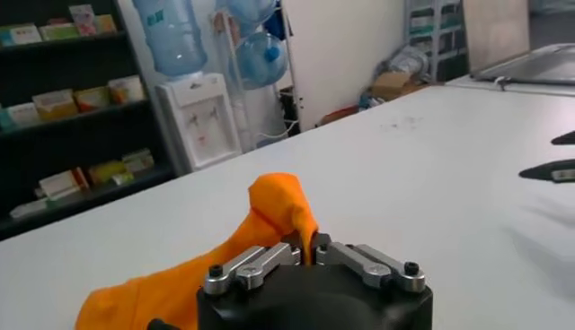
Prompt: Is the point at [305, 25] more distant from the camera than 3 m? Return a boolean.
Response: False

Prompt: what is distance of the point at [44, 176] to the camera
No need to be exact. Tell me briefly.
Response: The point at [44, 176] sits about 1.5 m away.

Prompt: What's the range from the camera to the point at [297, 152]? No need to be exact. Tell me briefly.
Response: It's roughly 0.6 m from the lens.

